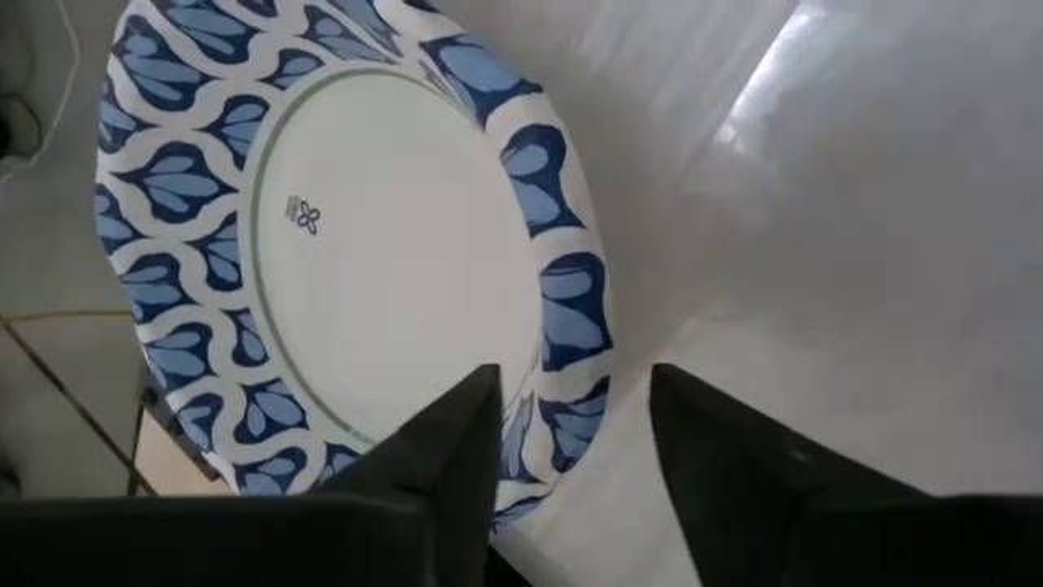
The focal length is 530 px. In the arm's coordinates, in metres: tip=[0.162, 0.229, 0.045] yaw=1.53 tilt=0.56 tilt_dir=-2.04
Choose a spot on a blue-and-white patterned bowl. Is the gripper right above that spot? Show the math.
Blue-and-white patterned bowl: at (212, 59)
Where the gripper would land: (574, 390)
Offset right in the picture: about -0.110 m
Offset up in the picture: about 0.082 m
Picture right, in the arm's axes = (cos(yaw), sin(yaw)) = (cos(1.53), sin(1.53)) = (0.041, 0.999)
Picture up, in the arm's axes = (-sin(yaw), cos(yaw)) = (-0.999, 0.041)
Move = offset right * picture right + offset up * picture up = -0.110 * (0.041, 0.999) + 0.082 * (-0.999, 0.041) = (-0.086, -0.107) m
New position = tip + move = (0.162, 0.229) + (-0.086, -0.107) = (0.076, 0.122) m
Length of the move = sqrt((-0.086)^2 + (-0.107)^2) = 0.137 m
Lined up (within 0.02 m)? 0.137 >= 0.02, so no
